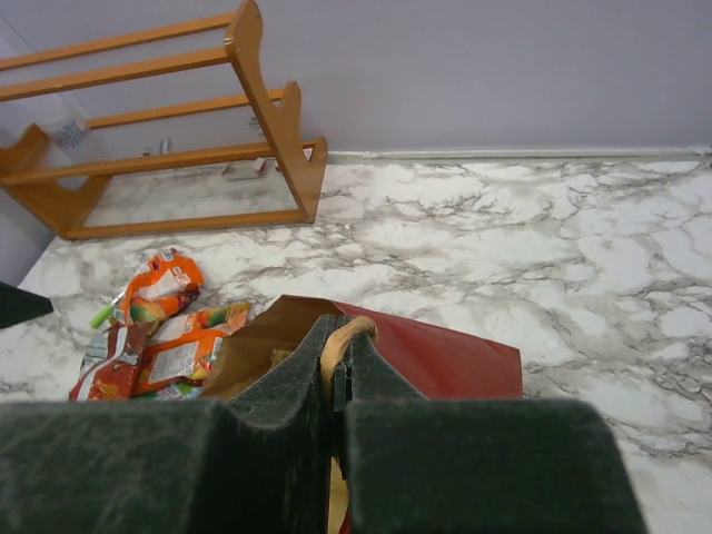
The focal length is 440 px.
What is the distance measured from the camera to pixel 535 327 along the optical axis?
1.735ft

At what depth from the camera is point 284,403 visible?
0.248 ft

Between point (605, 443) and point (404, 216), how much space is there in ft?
2.152

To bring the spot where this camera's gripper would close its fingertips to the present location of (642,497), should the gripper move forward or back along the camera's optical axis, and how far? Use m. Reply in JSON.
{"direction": "forward", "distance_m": 0.259}

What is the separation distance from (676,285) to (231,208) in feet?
2.198

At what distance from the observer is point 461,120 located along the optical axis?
703 millimetres

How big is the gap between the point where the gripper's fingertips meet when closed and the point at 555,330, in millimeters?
447

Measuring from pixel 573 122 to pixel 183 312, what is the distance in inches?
25.93

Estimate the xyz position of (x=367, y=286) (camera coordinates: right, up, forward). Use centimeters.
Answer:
(1.4, -2.4, 61.7)

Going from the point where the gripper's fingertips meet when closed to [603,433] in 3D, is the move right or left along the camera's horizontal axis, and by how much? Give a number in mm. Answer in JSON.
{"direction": "right", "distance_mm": 26}

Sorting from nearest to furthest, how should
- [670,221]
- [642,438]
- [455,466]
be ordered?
1. [455,466]
2. [642,438]
3. [670,221]

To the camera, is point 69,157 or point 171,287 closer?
point 171,287

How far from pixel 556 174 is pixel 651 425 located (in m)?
0.377

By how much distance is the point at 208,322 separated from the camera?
59.7cm

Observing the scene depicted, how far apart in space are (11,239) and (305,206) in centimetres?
57.0

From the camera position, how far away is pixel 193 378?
53.6 cm

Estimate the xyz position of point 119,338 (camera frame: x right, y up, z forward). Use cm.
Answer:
(-31.1, -9.1, 56.7)

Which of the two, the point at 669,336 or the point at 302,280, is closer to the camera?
the point at 669,336

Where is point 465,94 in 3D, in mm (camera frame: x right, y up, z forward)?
(164, 267, 664)

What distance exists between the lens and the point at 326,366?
0.097 metres

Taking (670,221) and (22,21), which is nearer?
(670,221)

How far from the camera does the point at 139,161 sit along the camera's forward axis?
0.640 meters

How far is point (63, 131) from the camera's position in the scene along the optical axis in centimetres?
68.4

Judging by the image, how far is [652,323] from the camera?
50.1cm

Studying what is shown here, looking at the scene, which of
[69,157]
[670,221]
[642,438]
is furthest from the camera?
[69,157]

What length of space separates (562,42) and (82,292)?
0.827 metres

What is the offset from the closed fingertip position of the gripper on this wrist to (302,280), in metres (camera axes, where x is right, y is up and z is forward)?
(-0.076, 0.001, 0.498)
